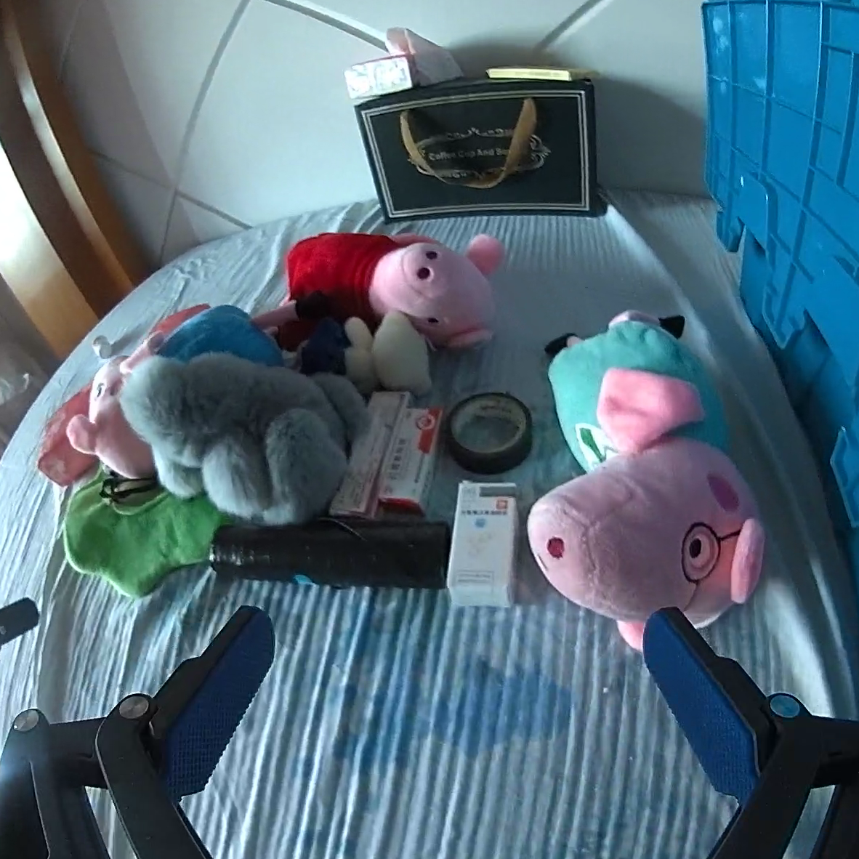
Query: Loading items starting from the right side of the image, is the teal-shirted pig plush at 651,507 loaded before or after the tape roll?
Result: before
Query: To line the tape roll up vertically with the black cylinder at 331,554 in the picture, must the tape roll slide to the right?
Result: no
Query: When passing the black cylinder at 331,554 over to the teal-shirted pig plush at 651,507, does the object travel rightward in the photo?
Result: yes
Query: If the black cylinder at 331,554 were picked up and set down right beside the teal-shirted pig plush at 651,507, would it have moved mostly toward the camera or away from the camera?
Result: toward the camera
